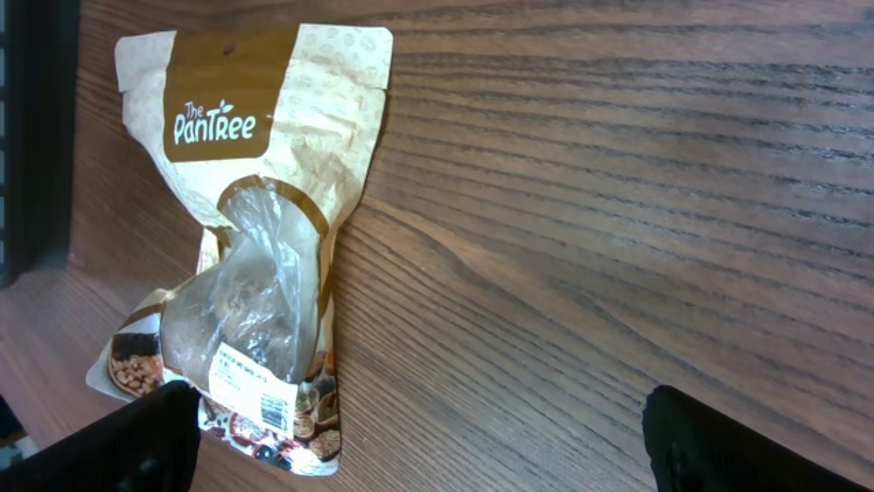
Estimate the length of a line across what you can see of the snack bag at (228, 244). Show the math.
Actual span: about 20.6 cm
Endpoints: (204, 429), (256, 33)
Apparent span = sqrt((256 - 204)^2 + (429 - 33)^2) = 399 px
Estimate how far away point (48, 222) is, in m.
0.374
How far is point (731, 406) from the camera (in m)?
0.139
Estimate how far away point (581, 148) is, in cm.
15.6
